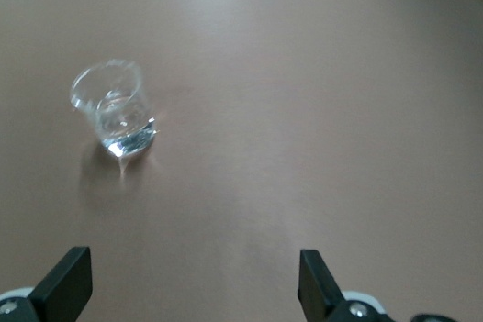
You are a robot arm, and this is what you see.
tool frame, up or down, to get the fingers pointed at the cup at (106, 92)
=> up
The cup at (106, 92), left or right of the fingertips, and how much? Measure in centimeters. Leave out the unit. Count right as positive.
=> -9.1
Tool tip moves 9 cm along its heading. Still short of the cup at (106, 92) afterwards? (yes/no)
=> yes
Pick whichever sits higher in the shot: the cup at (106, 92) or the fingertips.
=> the cup at (106, 92)
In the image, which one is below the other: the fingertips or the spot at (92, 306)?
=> the spot at (92, 306)
